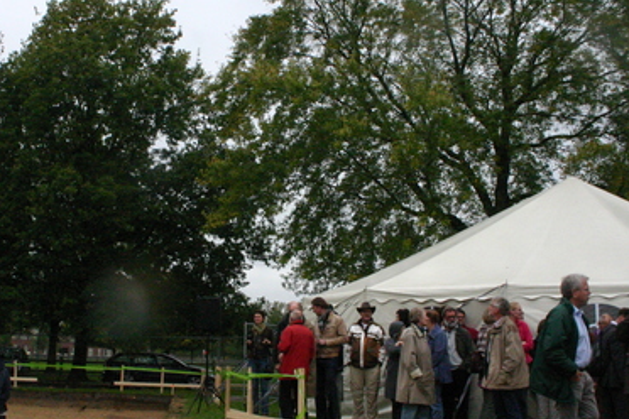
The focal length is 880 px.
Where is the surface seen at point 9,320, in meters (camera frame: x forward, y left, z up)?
(30.25, 10.75, -3.91)

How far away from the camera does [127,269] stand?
103 ft

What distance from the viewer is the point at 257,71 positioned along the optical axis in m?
22.5

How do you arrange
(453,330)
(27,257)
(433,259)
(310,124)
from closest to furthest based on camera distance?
1. (453,330)
2. (433,259)
3. (310,124)
4. (27,257)

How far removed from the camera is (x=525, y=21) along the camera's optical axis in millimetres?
23058

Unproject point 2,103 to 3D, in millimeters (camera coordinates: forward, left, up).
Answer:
(30876, 11218, 3808)

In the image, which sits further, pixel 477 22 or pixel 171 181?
pixel 171 181

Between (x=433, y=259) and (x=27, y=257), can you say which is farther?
(x=27, y=257)

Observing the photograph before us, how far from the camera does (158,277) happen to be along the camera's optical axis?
31982 mm

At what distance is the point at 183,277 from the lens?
3240 centimetres

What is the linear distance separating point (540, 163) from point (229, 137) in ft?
27.9

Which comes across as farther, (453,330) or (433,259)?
(433,259)

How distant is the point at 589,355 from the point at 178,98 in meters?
26.8

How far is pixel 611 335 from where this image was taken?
983cm

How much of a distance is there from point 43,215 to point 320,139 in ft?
38.6

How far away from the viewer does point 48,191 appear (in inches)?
1130

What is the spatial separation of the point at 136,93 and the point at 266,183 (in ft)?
33.3

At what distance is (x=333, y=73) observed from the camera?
2296 cm

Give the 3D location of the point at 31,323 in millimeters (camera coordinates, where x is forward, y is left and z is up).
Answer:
(30233, 9953, -4016)

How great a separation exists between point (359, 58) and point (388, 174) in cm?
331

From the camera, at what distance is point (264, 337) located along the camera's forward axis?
1528 centimetres

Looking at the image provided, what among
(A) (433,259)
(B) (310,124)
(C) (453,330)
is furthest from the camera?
(B) (310,124)

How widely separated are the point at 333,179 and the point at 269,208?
1.90 meters
